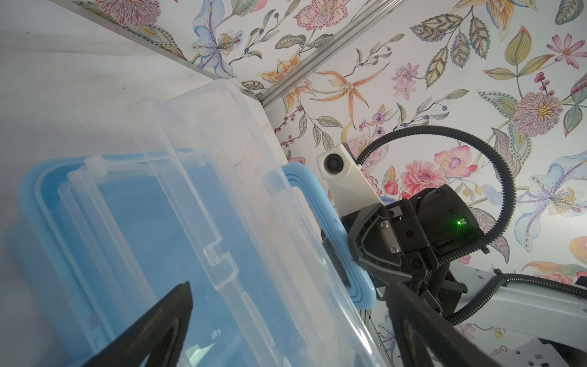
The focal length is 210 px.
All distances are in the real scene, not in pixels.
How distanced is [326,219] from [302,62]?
66.9cm

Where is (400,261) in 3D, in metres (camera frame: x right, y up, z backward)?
(0.093, -0.066, -0.173)

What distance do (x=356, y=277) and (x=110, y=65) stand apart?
38.1 centimetres

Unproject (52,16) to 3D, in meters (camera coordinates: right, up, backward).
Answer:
(-0.278, 0.177, -0.240)

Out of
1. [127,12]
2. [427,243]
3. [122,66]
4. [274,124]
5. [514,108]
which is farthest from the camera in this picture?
[274,124]

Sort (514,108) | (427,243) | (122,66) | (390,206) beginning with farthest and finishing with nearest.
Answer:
1. (514,108)
2. (122,66)
3. (390,206)
4. (427,243)

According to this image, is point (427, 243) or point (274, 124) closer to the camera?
point (427, 243)

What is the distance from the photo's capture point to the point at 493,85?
0.54 m

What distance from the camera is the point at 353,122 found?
0.68 metres

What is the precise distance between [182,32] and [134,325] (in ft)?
1.60

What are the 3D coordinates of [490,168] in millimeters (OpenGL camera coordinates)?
(545, 24, -560)

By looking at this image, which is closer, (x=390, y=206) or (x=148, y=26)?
(x=390, y=206)

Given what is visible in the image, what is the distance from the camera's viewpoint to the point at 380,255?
6.93 inches

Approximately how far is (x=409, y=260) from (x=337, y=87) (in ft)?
2.03

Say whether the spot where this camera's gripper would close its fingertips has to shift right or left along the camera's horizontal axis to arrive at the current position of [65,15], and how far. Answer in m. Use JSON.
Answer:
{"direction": "left", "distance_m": 0.278}

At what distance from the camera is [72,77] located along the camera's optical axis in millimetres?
230

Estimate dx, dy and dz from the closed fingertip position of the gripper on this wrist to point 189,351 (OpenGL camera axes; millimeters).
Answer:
(-98, -107, -106)

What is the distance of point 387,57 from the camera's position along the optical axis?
62.8 cm

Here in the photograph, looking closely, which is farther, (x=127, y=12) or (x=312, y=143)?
(x=312, y=143)

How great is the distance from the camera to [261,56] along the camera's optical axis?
0.57 metres

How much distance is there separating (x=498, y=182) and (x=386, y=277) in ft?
2.07

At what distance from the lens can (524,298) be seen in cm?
26.0

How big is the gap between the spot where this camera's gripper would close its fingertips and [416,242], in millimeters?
149

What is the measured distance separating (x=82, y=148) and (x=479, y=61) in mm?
836

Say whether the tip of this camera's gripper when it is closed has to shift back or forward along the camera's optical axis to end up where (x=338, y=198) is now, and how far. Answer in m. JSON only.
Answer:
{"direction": "forward", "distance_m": 0.139}

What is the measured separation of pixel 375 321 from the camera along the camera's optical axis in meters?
0.70

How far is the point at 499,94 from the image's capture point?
1.769ft
